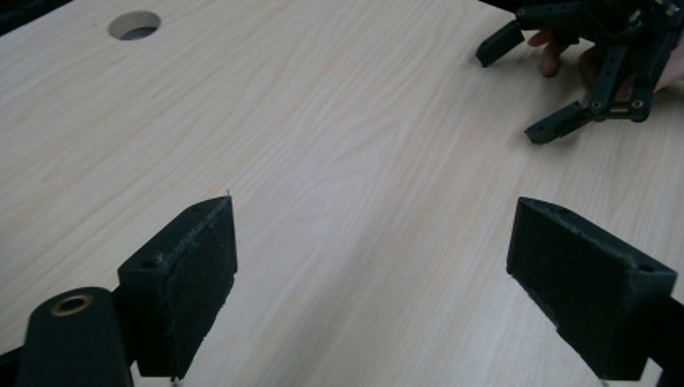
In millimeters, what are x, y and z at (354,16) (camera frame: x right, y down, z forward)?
(12, -185, 365)

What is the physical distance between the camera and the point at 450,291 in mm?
219

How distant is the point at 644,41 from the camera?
24.4 centimetres

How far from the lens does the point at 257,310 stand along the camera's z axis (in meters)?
0.210

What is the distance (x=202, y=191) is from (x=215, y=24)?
19.8 cm

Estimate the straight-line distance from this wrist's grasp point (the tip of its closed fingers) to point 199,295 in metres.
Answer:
0.058

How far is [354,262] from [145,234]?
14.0cm

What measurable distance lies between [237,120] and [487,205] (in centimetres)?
20.6

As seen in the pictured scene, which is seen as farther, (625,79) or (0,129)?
(0,129)

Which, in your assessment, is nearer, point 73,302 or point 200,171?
point 73,302

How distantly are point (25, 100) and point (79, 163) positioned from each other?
3.66 inches

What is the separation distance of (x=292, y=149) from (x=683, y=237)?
0.936ft

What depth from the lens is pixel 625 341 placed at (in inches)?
2.55

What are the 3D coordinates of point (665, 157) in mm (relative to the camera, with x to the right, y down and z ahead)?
(260, -29, 279)

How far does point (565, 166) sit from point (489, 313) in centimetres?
13.9

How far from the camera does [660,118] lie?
301mm

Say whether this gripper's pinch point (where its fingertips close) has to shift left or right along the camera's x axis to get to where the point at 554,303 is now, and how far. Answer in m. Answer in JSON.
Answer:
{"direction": "right", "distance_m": 0.039}

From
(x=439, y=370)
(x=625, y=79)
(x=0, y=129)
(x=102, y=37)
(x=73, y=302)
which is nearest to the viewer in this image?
(x=73, y=302)

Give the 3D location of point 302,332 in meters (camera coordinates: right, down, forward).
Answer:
(-0.023, 0.082, 0.205)

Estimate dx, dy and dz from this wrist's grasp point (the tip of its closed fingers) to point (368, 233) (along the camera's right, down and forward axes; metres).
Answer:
(0.008, 0.019, 0.125)

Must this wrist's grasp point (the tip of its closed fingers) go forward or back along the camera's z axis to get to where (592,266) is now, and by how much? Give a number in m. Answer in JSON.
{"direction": "back", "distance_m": 0.044}

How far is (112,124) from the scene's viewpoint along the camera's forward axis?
28.0 cm

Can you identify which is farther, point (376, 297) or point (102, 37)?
point (102, 37)

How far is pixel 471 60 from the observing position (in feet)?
1.099

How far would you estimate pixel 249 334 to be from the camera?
20.3cm

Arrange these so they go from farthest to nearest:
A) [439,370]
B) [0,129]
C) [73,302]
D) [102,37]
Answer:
[102,37]
[0,129]
[439,370]
[73,302]

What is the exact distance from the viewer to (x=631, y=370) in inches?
2.60
